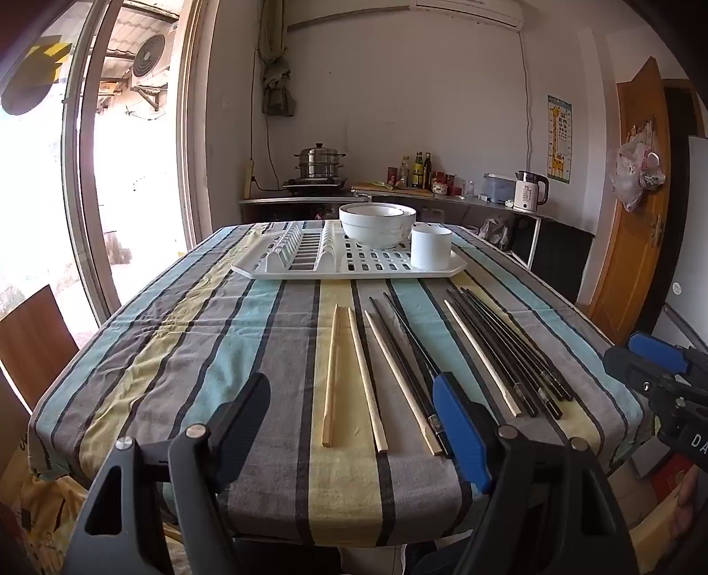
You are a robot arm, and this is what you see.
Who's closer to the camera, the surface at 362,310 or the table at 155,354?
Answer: The table at 155,354.
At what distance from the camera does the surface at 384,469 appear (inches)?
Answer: Approx. 5.9 inches.
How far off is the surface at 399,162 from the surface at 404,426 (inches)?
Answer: Approx. 70.2 inches.
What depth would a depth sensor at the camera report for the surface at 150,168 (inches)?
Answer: Approx. 69.0 inches.
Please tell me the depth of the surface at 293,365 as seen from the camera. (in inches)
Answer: Approx. 9.5 inches.
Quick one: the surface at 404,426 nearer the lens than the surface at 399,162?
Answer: Yep.
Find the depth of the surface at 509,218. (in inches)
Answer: Approx. 60.3 inches.
